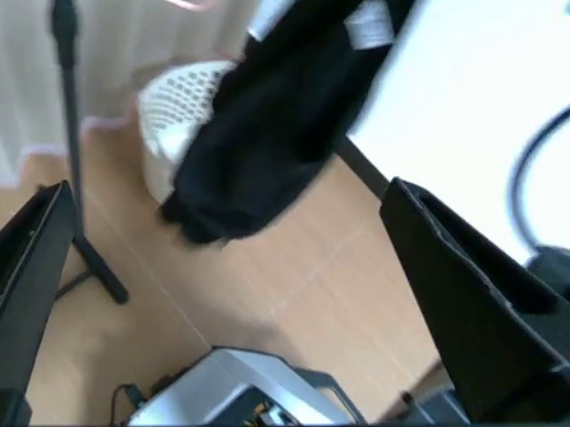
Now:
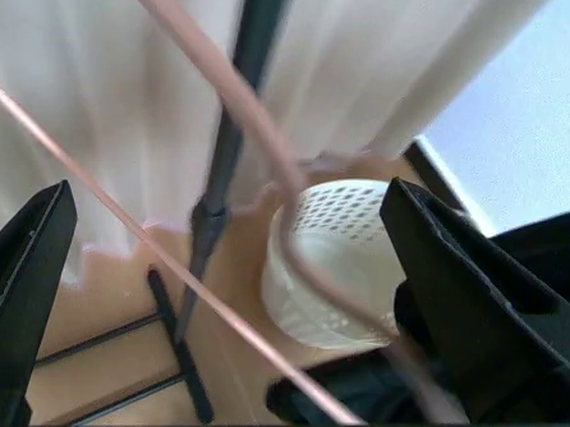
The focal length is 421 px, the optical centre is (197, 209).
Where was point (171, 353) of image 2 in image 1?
[74, 251]
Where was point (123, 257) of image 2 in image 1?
[9, 184]
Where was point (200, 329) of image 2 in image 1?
[97, 228]
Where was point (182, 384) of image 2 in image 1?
[92, 277]
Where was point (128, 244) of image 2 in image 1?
[11, 171]
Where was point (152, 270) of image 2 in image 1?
[39, 188]
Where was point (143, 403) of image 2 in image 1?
[61, 302]
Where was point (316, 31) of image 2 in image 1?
out of view
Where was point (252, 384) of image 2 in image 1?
[155, 261]
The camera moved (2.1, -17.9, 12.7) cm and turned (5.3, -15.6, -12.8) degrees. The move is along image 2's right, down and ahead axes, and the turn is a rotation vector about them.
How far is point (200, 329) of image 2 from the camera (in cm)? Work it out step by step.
Match in image 1: (97, 228)
Lens distortion: small
Without the rotation = (97, 228) rotated by (-5.3, 15.6, 12.8) degrees = (206, 257)
Disparity in y = 257 - 329 = -72 px
Pixels from centre = 257 - 209 = 48 px
Depth = (focal length × move down - pixels from centre × move ahead) / disparity = (421 × (-17.9) - 48 × 12.7) / (-72) = (-7535.9 - 609.6) / (-72) = -8145.5 / (-72) = 113.1 cm
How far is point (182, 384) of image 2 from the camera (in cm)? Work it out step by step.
Match in image 1: (92, 277)
Lens distortion: small
Without the rotation = (92, 277) rotated by (-5.3, 15.6, 12.8) degrees = (191, 302)
Disparity in y = 302 - 384 = -82 px
Pixels from centre = 302 - 209 = 93 px
Depth = (focal length × move down - pixels from centre × move ahead) / disparity = (421 × (-17.9) - 93 × 12.7) / (-82) = (-7535.9 - 1181.1) / (-82) = -8717 / (-82) = 106.3 cm
